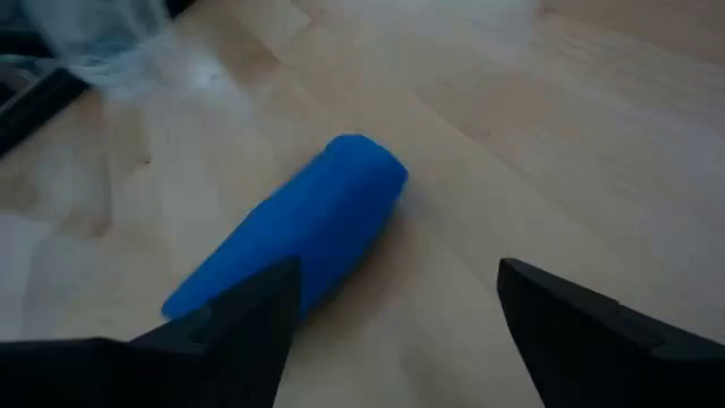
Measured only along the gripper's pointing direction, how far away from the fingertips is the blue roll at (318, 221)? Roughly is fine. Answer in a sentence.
Projected onto the approach axis, the distance from the fingertips to the blue roll at (318, 221) comes to 3 cm.
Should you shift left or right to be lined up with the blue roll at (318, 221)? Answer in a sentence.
To grasp the blue roll at (318, 221), the jaws have to slide left.
